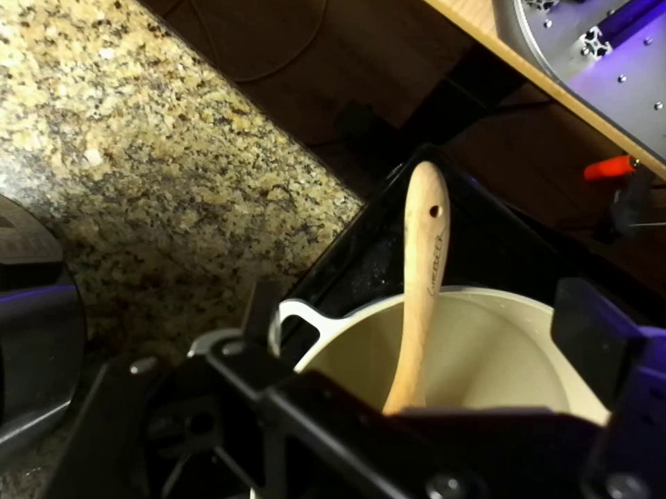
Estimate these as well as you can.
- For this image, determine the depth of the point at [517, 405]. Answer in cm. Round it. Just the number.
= 39
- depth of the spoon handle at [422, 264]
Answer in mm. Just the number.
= 264
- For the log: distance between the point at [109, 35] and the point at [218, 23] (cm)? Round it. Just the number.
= 93
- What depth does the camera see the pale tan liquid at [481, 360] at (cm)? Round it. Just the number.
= 40
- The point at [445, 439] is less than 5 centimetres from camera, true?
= no
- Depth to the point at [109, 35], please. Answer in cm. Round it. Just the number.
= 45
